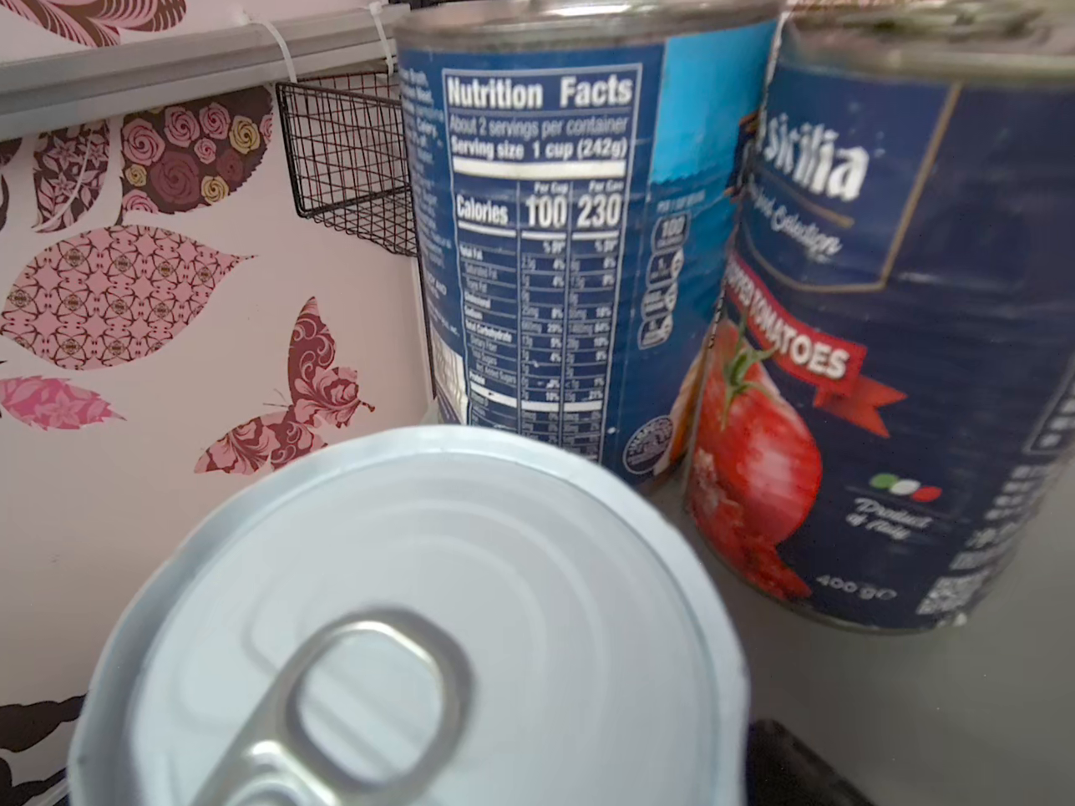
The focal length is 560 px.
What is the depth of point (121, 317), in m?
0.40
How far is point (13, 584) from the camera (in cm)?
41.6
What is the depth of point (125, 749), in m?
0.07
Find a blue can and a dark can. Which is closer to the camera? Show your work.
Blue can: at (580, 99), depth ~ 10.2 cm
Dark can: at (1020, 165), depth ~ 7.5 cm
Comparison: 7.5 < 10.2
Closer to the camera: dark can
